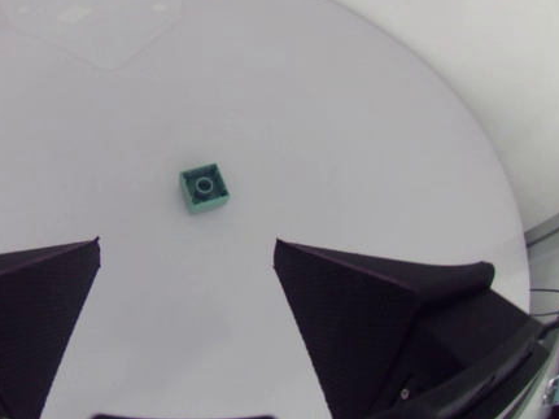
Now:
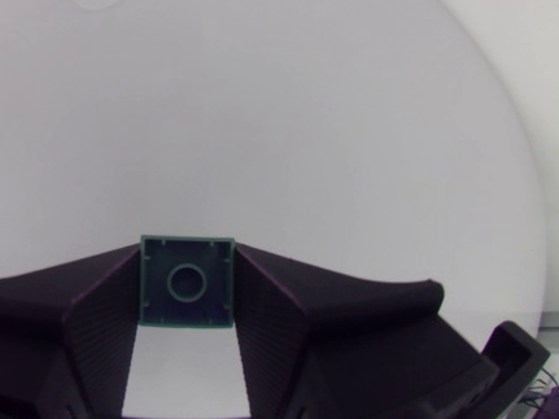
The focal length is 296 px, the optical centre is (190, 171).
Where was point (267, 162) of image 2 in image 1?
[233, 140]
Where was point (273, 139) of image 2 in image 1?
[233, 127]
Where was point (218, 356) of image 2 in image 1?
[229, 255]
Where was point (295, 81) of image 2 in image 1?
[242, 94]
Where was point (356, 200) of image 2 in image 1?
[295, 153]
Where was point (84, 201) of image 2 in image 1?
[129, 176]
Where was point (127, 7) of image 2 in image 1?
[131, 66]
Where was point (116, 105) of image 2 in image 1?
[138, 123]
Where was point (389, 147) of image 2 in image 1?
[314, 120]
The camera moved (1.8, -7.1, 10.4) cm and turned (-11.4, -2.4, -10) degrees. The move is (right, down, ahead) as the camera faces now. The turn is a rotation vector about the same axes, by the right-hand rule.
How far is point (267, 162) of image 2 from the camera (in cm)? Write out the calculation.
Same point in image 1: (233, 140)
Lens distortion: small
Corrected for the turn = (233, 140) rotated by (11.4, 2.4, 10) degrees = (258, 88)
Shift in y = 88 - 162 = -74 px
Pixels from centre = 88 - 171 = -83 px
Depth = (focal length * move down - pixels from centre * move ahead) / shift = (296 * (-7.1) - (-83) * 10.4) / (-74) = (-2101.6 - (-863.2)) / (-74) = -1238.4 / (-74) = 16.7 cm
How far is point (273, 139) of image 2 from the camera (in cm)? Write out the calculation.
Same point in image 1: (233, 127)
Lens distortion: small
Corrected for the turn = (233, 127) rotated by (11.4, 2.4, 10) degrees = (261, 74)
Shift in y = 74 - 139 = -65 px
Pixels from centre = 74 - 171 = -97 px
Depth = (focal length * move down - pixels from centre * move ahead) / shift = (296 * (-7.1) - (-97) * 10.4) / (-65) = (-2101.6 - (-1008.8)) / (-65) = -1092.8 / (-65) = 16.8 cm
